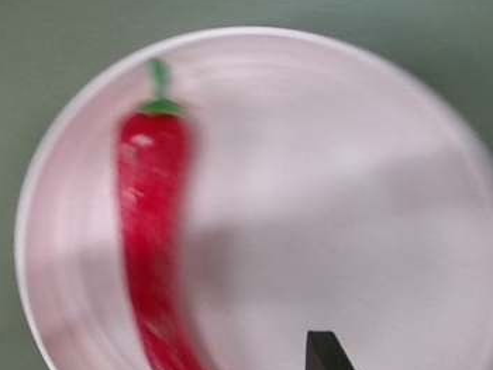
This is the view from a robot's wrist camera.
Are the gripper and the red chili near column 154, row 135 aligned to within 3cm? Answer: no
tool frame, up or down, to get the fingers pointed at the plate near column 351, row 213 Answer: up
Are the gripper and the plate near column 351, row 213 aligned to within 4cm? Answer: no
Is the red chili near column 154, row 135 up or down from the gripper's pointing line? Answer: up
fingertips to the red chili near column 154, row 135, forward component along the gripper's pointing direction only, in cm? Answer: 6.8
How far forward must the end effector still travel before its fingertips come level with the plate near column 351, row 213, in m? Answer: 0.062
